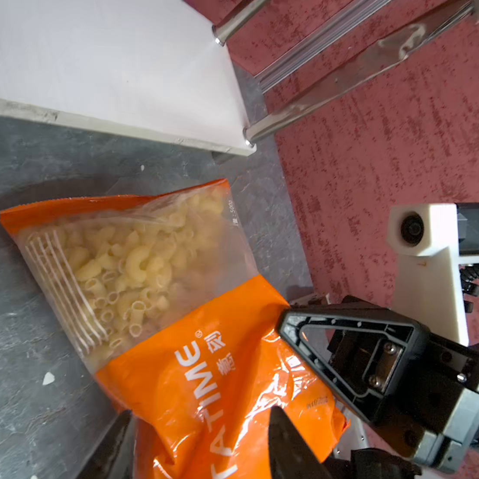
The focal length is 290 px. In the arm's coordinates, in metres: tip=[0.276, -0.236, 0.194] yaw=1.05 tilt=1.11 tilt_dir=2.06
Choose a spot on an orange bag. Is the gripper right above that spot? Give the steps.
Orange bag: at (206, 366)
Going straight down, the gripper lands at: (8, 407)
Offset right in the picture ≈ 0.061 m
Offset up in the picture ≈ 0.022 m
Picture right, in the arm's axes = (cos(yaw), sin(yaw)) = (cos(1.05), sin(1.05)) = (0.498, 0.867)
Picture up, in the arm's axes = (-sin(yaw), cos(yaw)) = (-0.867, 0.498)
Move = offset right × picture right + offset up × picture up = 0.061 × (0.498, 0.867) + 0.022 × (-0.867, 0.498) = (0.011, 0.064) m
Goal = tip + move = (0.276, -0.236) + (0.011, 0.064) = (0.287, -0.172) m
Length of the move = √(0.011² + 0.064²) = 0.065 m
Lined up (within 0.02 m)? 0.065 ≥ 0.02, so no
